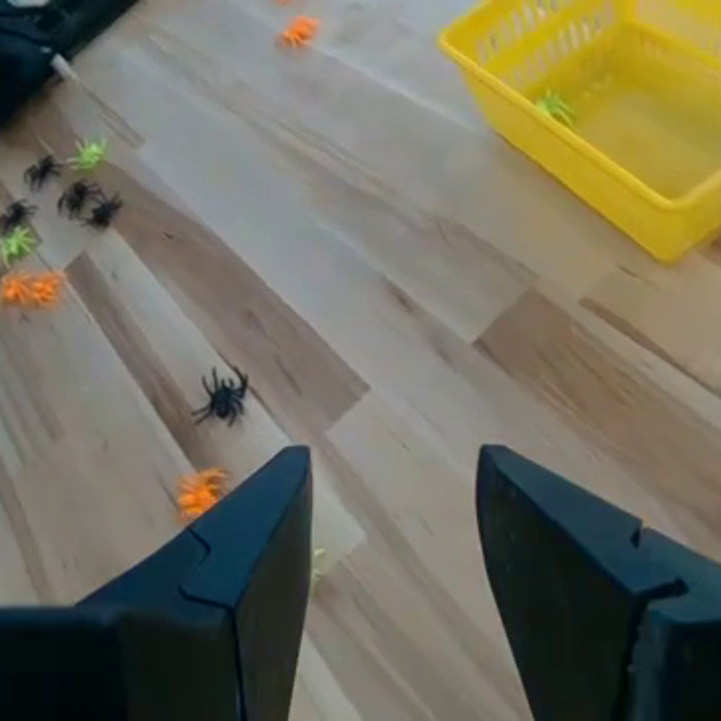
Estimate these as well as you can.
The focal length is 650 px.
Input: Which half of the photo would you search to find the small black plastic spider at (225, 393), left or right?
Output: left
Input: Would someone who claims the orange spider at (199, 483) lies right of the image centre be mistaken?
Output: yes
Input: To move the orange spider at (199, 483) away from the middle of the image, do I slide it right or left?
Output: left
